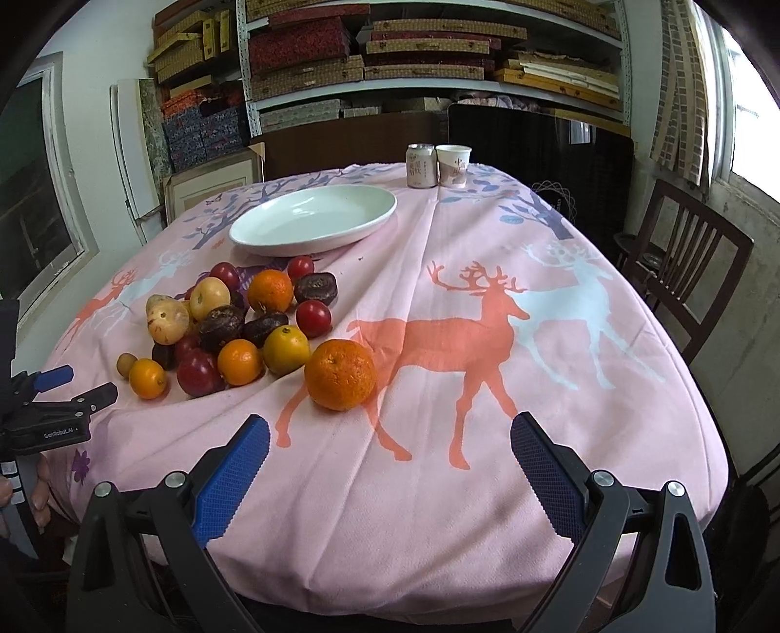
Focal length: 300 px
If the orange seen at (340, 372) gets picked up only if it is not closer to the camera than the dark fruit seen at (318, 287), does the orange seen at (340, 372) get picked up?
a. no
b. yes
a
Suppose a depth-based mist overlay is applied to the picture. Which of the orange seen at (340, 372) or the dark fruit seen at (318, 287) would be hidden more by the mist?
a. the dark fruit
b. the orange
a
